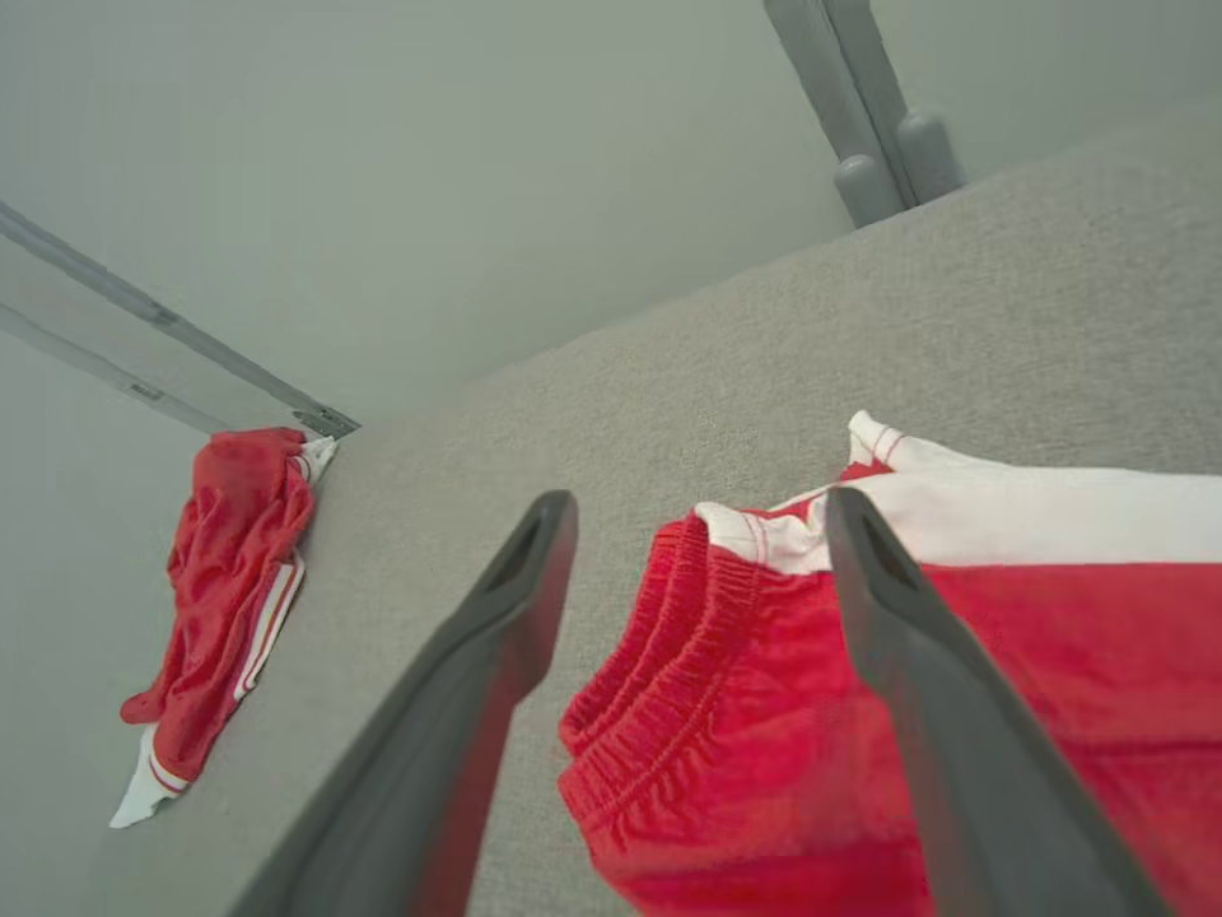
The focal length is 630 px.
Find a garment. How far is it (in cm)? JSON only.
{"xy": [255, 473], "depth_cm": 48.1}
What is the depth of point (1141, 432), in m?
0.177
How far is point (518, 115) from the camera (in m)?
0.565
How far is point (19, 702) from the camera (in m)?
0.695
